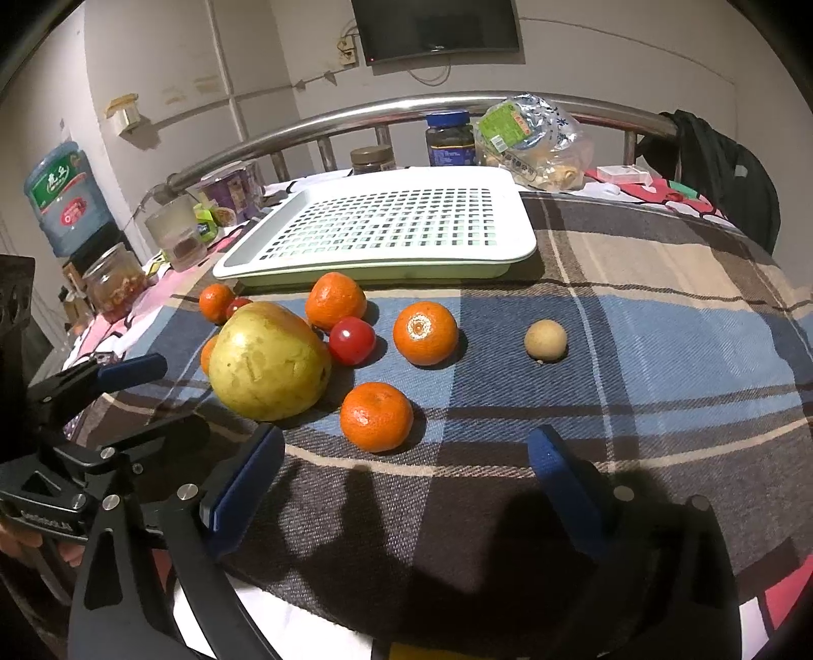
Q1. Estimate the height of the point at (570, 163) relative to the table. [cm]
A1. 3.9 centimeters

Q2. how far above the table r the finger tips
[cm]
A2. 3.5 centimeters

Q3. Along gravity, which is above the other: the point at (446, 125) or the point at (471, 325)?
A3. the point at (446, 125)

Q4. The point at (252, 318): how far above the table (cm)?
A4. 6.3 centimeters

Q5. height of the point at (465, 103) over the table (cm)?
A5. 12.0 centimeters

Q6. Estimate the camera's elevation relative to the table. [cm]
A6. 15.2 centimeters

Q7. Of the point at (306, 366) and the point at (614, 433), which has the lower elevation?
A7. the point at (614, 433)

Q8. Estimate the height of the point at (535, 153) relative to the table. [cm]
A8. 5.2 centimeters

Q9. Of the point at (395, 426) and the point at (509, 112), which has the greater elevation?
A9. the point at (509, 112)

